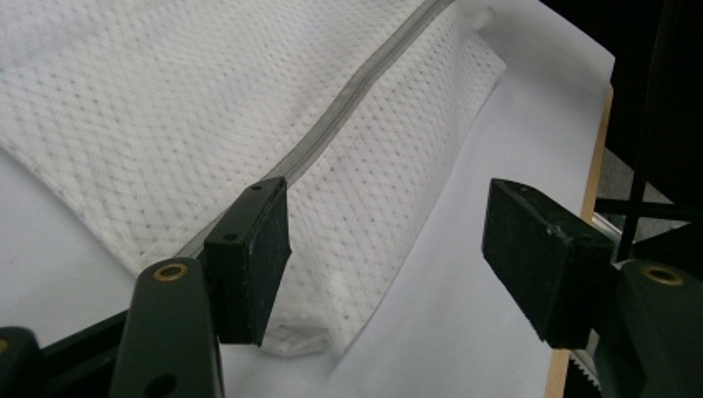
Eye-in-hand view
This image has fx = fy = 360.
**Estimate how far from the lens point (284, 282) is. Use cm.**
15.4 centimeters

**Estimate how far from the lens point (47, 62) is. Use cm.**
16.3 centimeters

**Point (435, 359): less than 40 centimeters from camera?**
yes

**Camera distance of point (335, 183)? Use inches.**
7.2 inches

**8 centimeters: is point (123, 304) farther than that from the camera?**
yes

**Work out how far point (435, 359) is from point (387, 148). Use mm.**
110 millimeters

